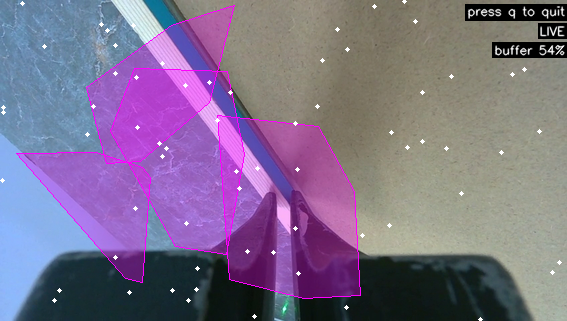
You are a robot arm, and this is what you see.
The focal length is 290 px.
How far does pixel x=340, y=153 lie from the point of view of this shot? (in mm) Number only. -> 132
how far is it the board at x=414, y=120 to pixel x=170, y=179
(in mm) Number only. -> 188
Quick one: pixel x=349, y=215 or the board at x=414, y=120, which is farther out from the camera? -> pixel x=349, y=215
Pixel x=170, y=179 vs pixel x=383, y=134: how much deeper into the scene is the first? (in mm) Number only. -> 113
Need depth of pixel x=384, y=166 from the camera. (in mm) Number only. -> 126
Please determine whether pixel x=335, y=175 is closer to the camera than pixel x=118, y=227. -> yes
